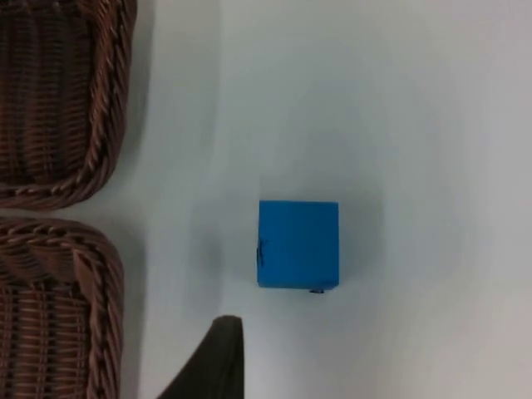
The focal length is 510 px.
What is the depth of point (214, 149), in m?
0.37
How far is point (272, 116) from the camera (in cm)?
37.1
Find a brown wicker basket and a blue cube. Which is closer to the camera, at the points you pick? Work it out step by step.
Brown wicker basket: pixel (65, 49), depth: about 37.2 cm
Blue cube: pixel (298, 248), depth: about 29.9 cm
Comparison: 29.9 < 37.2
Answer: blue cube
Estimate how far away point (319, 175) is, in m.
0.36
